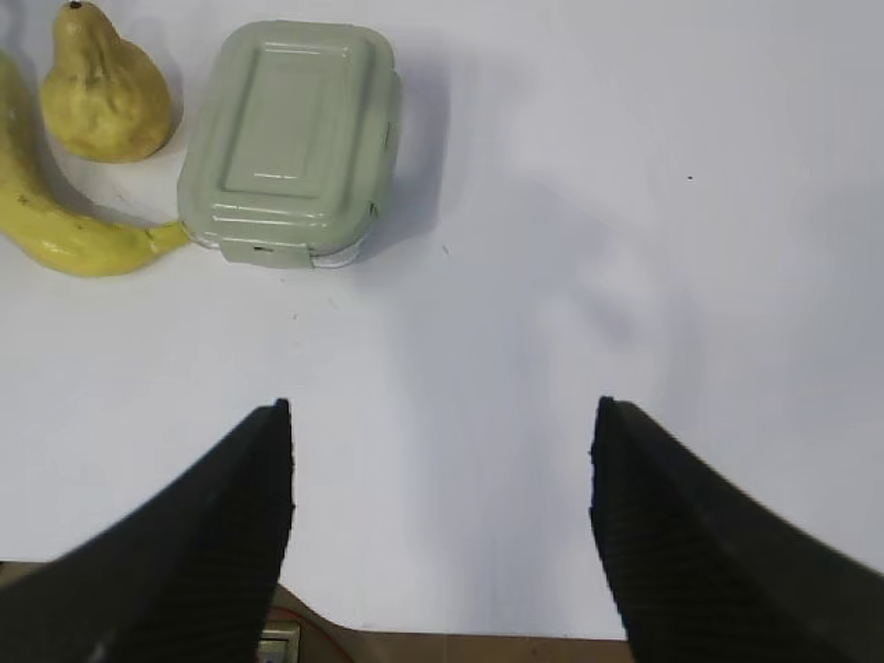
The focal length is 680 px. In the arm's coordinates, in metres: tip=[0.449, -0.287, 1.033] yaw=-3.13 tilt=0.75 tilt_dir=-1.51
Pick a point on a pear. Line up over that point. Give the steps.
Pear: pixel (105, 102)
Spot straight below the gripper: (452, 501)
Error right in the image ≈ -0.185 m
Error up in the image ≈ 0.210 m
Image right, in the arm's axes = (cos(yaw), sin(yaw)) = (cos(-3.13), sin(-3.13)) = (-1.000, -0.012)
Image up, in the arm's axes = (-sin(yaw), cos(yaw)) = (0.012, -1.000)
Move = error right * image right + error up * image up = -0.185 * (-1.000, -0.012) + 0.210 * (0.012, -1.000) = (0.188, -0.208) m
Goal = tip + move = (0.449, -0.287) + (0.188, -0.208) = (0.637, -0.495) m
Length of the move = sqrt(0.188^2 + (-0.208)^2) = 0.280 m
Lined up before moving (within 0.02 m)? 0.280 >= 0.02, so no
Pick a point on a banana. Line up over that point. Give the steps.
Banana: pixel (72, 242)
Spot straight below the gripper: (452, 501)
Error right in the image ≈ -0.199 m
Error up in the image ≈ 0.135 m
Image right, in the arm's axes = (cos(yaw), sin(yaw)) = (cos(-3.13), sin(-3.13)) = (-1.000, -0.012)
Image up, in the arm's axes = (-sin(yaw), cos(yaw)) = (0.012, -1.000)
Move = error right * image right + error up * image up = -0.199 * (-1.000, -0.012) + 0.135 * (0.012, -1.000) = (0.201, -0.133) m
Goal = tip + move = (0.449, -0.287) + (0.201, -0.133) = (0.650, -0.420) m
Length of the move = sqrt(0.201^2 + (-0.133)^2) = 0.241 m
Lined up before moving (within 0.02 m)? 0.241 >= 0.02, so no
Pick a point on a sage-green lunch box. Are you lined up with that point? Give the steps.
Sage-green lunch box: pixel (286, 173)
Spot straight below the gripper: (452, 501)
Error right in the image ≈ -0.080 m
Error up in the image ≈ 0.159 m
Image right, in the arm's axes = (cos(yaw), sin(yaw)) = (cos(-3.13), sin(-3.13)) = (-1.000, -0.012)
Image up, in the arm's axes = (-sin(yaw), cos(yaw)) = (0.012, -1.000)
Move = error right * image right + error up * image up = -0.080 * (-1.000, -0.012) + 0.159 * (0.012, -1.000) = (0.082, -0.158) m
Goal = tip + move = (0.449, -0.287) + (0.082, -0.158) = (0.531, -0.445) m
Length of the move = sqrt(0.082^2 + (-0.158)^2) = 0.178 m
Lined up (within 0.02 m)? 0.178 >= 0.02, so no
